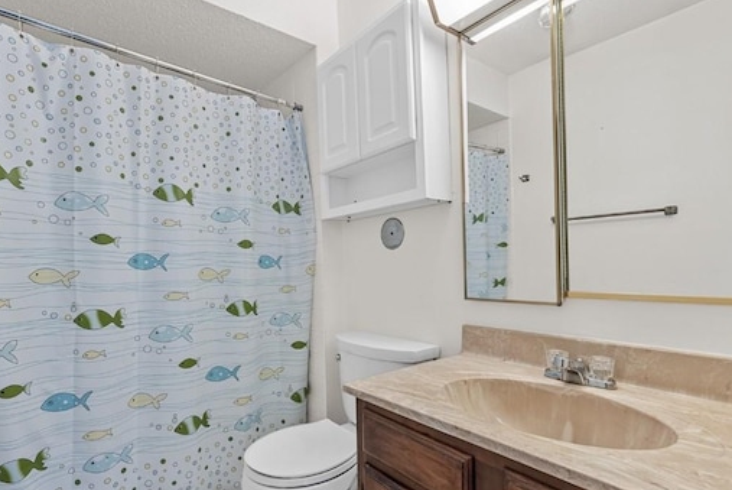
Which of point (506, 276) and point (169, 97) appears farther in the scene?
point (169, 97)

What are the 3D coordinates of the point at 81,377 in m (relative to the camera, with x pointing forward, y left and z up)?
(1.26, 1.05, -0.49)

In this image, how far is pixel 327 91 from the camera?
5.67 feet

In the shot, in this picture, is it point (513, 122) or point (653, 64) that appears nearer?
point (653, 64)

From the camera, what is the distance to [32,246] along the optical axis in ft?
3.93

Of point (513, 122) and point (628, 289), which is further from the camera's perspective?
point (513, 122)

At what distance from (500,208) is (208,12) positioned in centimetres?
142

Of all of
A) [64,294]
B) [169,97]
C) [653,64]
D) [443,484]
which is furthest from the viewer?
[169,97]

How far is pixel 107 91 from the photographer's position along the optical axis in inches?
54.6

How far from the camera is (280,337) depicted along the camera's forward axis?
1.83m

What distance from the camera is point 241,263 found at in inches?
67.6

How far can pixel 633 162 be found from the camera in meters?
1.07

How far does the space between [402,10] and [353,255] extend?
3.36 feet

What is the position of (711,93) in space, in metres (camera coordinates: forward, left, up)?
(0.97, -0.78, 0.34)

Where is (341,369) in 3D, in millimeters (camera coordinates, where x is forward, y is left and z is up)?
(1616, 115, -548)

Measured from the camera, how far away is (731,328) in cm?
92

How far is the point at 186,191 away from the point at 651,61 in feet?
5.21

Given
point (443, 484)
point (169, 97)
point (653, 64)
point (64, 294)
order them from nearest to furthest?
point (443, 484) < point (653, 64) < point (64, 294) < point (169, 97)

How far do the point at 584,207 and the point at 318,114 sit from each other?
1192 millimetres

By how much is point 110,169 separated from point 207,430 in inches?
45.6

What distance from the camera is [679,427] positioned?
30.7 inches

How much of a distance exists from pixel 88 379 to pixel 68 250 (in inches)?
18.9

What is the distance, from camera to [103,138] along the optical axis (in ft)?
4.49
